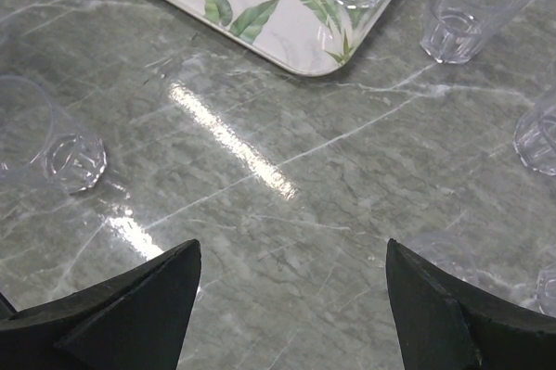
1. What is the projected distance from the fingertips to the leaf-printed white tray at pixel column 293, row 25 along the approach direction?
30.3 cm
